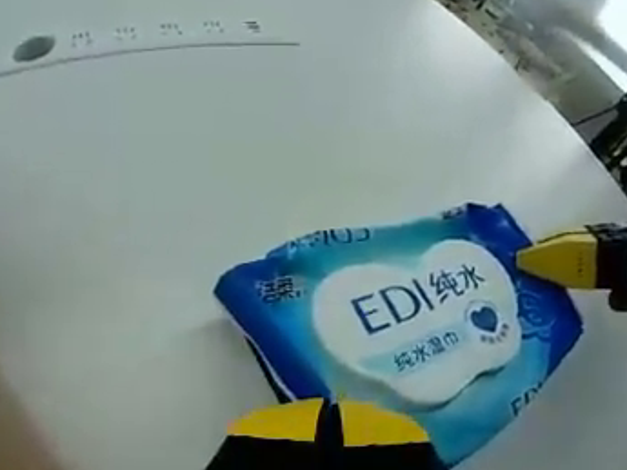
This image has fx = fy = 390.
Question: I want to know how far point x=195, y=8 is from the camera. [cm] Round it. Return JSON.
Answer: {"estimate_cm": 33}

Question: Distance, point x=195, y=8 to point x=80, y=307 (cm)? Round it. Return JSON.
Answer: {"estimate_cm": 32}

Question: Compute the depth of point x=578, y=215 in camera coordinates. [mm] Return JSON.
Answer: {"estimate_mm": 346}

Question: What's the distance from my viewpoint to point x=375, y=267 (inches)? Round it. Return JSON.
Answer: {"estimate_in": 7}

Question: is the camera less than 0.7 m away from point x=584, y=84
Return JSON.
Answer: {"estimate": false}

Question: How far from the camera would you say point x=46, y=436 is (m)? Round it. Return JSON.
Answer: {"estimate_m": 0.12}

